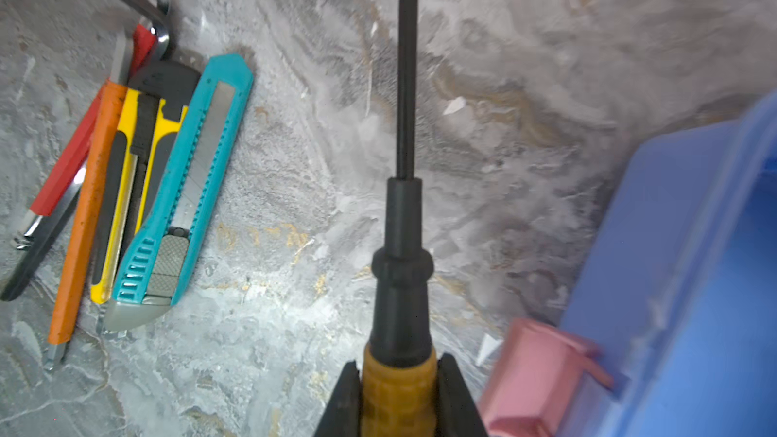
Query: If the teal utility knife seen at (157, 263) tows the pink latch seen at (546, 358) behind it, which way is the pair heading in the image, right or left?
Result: Left
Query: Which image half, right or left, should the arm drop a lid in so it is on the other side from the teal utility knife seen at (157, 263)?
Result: Right
